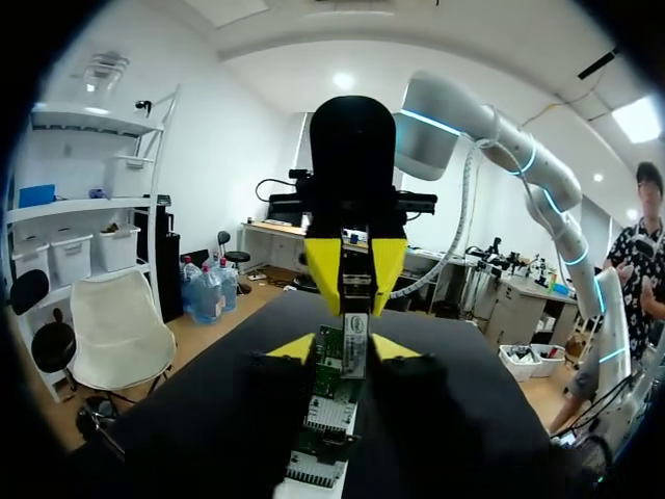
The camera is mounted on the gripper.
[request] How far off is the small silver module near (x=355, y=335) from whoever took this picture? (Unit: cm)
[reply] About 10 cm.
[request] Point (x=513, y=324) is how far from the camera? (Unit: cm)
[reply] Point (x=513, y=324) sits about 140 cm away.
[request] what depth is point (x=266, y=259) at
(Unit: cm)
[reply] About 345 cm.
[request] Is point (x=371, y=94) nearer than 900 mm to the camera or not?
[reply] No
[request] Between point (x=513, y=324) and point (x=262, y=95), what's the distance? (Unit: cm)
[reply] It's about 390 cm.
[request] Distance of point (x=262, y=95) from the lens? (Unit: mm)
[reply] 2252 mm from the camera.
